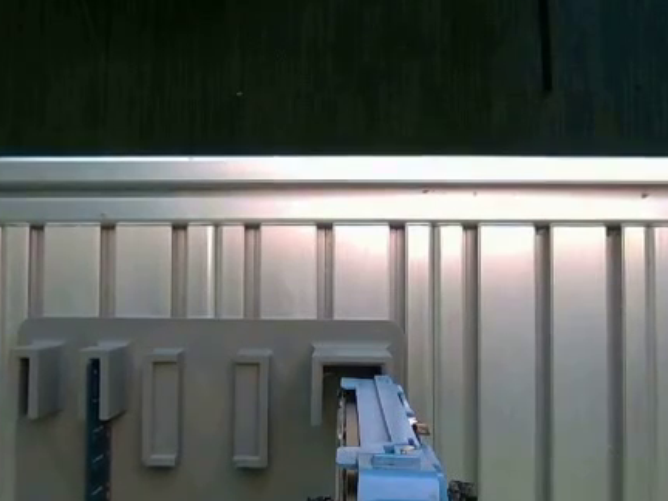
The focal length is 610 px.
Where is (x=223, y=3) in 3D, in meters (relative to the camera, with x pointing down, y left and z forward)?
(-0.466, 0.209, 1.170)

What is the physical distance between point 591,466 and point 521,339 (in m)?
0.079

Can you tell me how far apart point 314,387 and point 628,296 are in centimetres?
17.9

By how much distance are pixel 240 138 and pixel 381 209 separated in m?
0.863

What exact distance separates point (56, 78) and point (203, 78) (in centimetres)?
27.9

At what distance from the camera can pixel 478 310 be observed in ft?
1.091

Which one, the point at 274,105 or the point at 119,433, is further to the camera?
the point at 274,105

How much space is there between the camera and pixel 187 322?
12.83 inches

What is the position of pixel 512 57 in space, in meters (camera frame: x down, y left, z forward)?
(-0.365, -0.339, 1.158)

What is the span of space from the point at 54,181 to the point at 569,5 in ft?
3.647

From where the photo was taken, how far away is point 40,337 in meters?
0.326

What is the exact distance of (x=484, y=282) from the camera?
13.08 inches

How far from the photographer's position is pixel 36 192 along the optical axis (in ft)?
1.115

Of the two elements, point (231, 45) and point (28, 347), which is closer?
point (28, 347)

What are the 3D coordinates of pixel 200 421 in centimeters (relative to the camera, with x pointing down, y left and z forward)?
(9.0, 7.0, 32.1)

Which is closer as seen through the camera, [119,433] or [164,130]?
[119,433]

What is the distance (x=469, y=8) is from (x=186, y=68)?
1.797ft

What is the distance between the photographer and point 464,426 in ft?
1.075

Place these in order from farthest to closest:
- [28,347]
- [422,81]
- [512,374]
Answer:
1. [422,81]
2. [512,374]
3. [28,347]

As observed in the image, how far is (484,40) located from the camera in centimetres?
116.0

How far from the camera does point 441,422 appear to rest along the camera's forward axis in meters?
0.328

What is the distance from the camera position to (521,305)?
1.087 ft

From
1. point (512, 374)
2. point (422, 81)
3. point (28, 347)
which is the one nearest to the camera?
point (28, 347)
